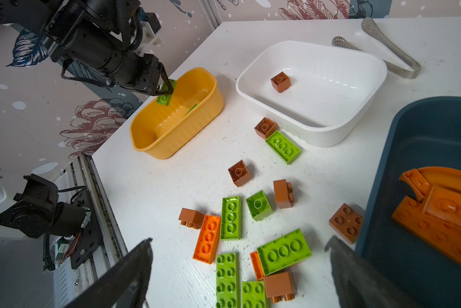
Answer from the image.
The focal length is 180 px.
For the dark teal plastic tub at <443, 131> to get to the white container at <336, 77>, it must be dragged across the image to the left.
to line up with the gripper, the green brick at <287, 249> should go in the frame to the left.
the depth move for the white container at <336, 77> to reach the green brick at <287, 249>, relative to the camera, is closer
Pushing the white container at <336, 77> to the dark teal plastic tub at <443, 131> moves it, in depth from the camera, closer
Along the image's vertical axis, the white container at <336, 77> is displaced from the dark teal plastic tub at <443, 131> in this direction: up.
